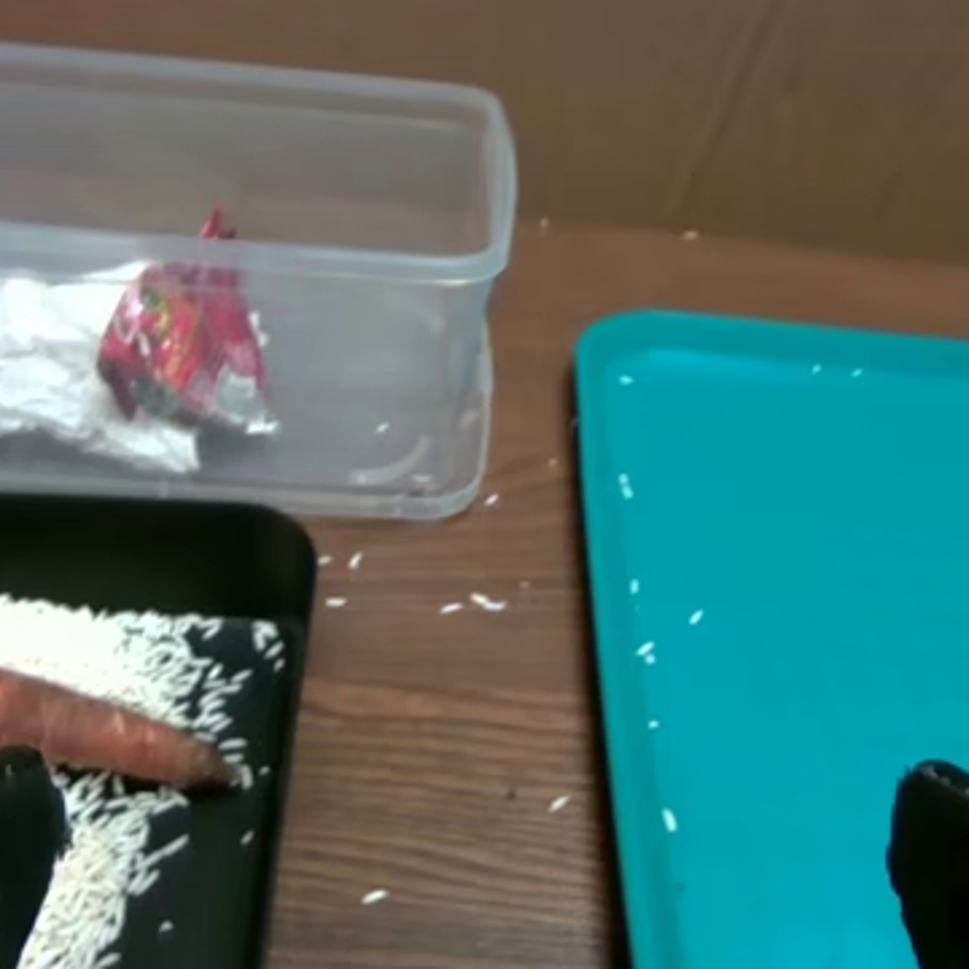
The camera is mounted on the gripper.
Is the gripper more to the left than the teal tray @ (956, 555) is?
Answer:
Yes.
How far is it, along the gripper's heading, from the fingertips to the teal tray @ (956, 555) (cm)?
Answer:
21.8 cm.
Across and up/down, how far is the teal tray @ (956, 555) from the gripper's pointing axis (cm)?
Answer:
Right by 18.3 cm and down by 9.9 cm.
